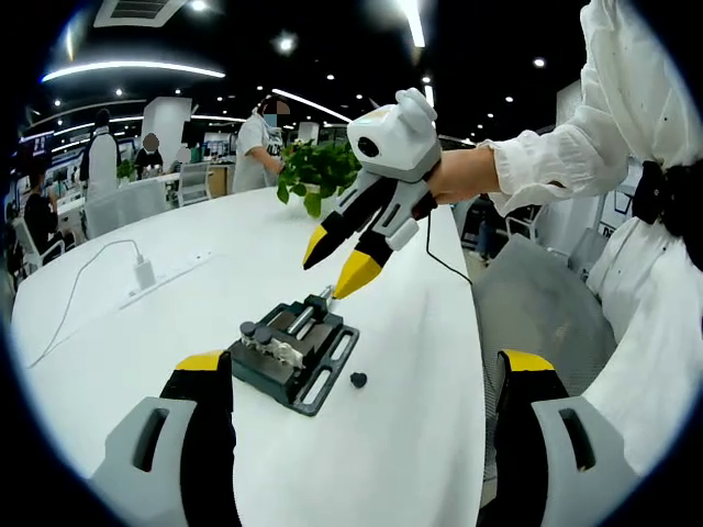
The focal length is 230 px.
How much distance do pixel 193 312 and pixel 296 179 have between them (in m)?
0.59

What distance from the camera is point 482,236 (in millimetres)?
2548

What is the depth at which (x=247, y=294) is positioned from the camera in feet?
1.21

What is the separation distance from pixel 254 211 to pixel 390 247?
82.1 cm

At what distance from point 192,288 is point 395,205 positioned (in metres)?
0.39

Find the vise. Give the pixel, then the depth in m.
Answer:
[288, 354], 0.216 m

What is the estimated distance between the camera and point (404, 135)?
175 mm

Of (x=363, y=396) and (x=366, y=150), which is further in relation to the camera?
(x=363, y=396)

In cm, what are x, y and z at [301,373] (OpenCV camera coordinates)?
(-6.3, 12.5, 21.9)

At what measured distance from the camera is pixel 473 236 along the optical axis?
2.86 metres

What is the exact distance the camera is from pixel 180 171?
225.3 cm

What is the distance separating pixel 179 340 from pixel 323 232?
0.26 meters

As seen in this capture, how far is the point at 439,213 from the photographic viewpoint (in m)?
1.22

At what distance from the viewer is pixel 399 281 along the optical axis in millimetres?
480

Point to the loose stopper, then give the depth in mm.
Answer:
[359, 380], 236 mm

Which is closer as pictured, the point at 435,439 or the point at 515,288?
the point at 435,439

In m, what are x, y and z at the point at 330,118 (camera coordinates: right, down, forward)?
(-0.846, -3.808, 5.572)

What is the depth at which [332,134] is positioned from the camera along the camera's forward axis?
5.52m

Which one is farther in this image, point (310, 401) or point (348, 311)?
point (348, 311)
